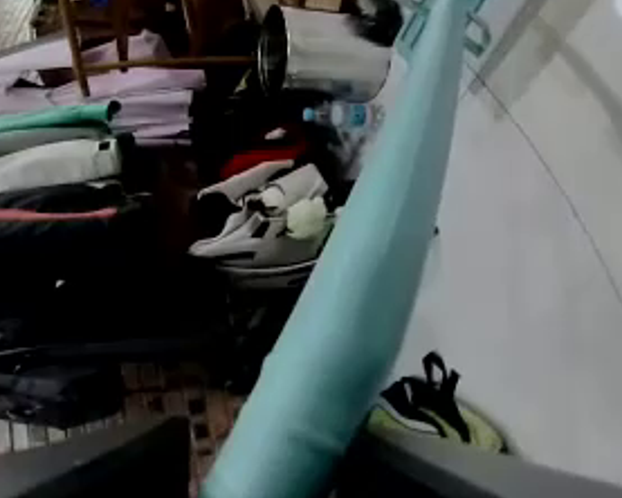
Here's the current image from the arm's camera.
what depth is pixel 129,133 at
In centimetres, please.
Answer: roughly 103.3 cm
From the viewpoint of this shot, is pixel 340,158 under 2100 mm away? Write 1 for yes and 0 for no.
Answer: 1
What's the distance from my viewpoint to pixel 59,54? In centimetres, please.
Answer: roughly 80.8 cm
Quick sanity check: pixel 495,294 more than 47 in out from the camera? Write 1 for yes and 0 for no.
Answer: 0
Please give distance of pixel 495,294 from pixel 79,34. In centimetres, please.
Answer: roughly 154.7 cm
